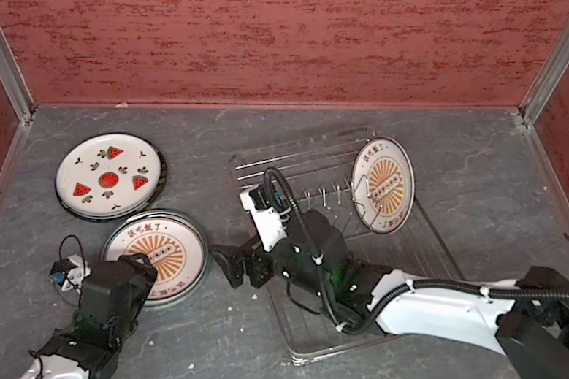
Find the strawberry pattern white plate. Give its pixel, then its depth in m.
(103, 174), 1.079 m
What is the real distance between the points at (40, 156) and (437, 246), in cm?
84.0
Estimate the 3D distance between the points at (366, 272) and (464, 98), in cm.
74.7
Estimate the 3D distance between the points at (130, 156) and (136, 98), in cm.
20.9
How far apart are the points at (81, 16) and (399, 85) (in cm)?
72.1
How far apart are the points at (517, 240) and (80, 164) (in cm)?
89.1
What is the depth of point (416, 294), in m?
0.593
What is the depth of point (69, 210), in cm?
102.6
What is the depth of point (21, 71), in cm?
121.2
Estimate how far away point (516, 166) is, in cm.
115.8
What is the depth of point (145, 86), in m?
1.237
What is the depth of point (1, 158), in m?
1.204
